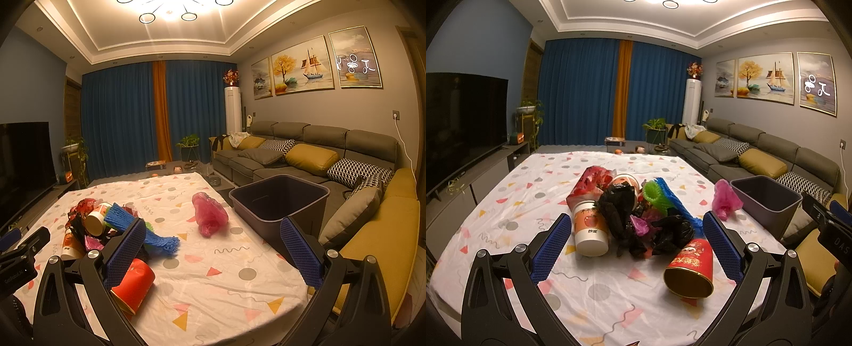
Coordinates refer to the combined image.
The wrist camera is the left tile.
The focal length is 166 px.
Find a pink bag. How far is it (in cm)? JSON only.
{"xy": [210, 214], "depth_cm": 38.3}
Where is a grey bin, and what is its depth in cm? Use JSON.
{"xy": [279, 205], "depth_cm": 54.7}
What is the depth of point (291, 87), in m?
2.09
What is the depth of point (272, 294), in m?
0.20
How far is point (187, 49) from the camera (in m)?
2.60
